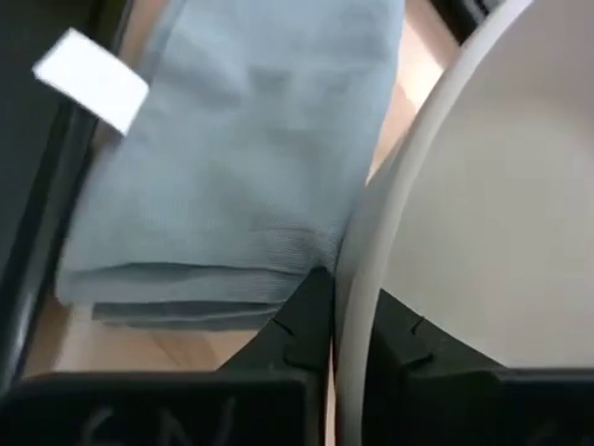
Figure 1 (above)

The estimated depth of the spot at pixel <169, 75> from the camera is 19 cm.
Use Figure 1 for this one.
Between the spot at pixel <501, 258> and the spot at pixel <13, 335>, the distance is 19 cm.
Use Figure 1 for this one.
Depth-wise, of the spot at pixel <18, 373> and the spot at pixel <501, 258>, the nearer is the spot at pixel <501, 258>.
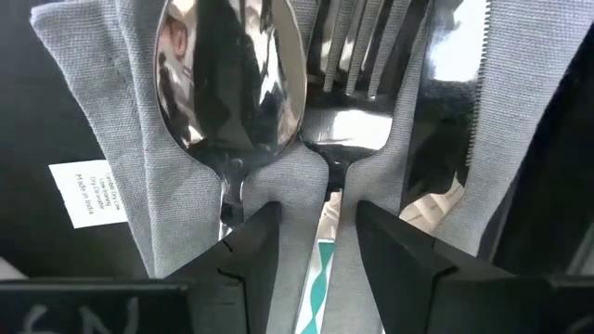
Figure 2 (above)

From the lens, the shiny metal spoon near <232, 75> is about 9 cm away.
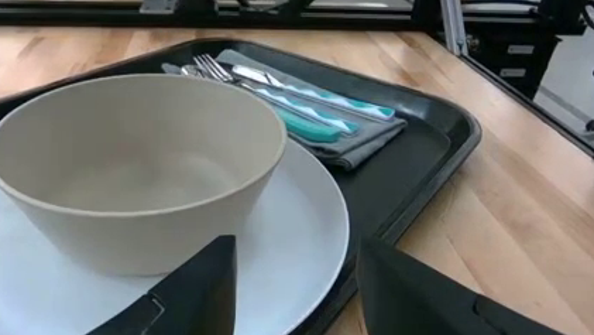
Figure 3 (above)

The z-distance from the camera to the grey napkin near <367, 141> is 40 cm.
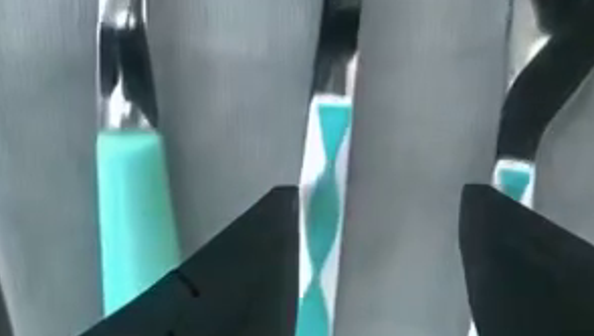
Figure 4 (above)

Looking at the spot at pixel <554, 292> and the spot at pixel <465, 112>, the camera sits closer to the spot at pixel <554, 292>.
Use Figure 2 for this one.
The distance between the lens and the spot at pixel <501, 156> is 10 cm.
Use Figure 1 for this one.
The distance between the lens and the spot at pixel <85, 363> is 17 cm.
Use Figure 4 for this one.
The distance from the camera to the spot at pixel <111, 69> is 11 cm.
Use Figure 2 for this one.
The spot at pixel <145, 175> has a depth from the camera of 10 cm.
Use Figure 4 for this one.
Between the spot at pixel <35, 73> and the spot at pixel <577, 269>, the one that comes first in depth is the spot at pixel <577, 269>.
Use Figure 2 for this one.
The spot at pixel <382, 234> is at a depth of 8 cm.
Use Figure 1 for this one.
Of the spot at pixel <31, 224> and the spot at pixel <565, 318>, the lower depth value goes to the spot at pixel <565, 318>.
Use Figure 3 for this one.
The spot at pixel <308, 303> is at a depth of 23 cm.
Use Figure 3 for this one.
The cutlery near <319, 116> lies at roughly 43 cm from the camera.
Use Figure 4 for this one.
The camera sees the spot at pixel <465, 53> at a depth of 10 cm.
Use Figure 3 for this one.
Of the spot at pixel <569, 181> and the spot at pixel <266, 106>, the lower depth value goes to the spot at pixel <266, 106>.
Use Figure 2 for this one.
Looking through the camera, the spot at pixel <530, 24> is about 9 cm away.
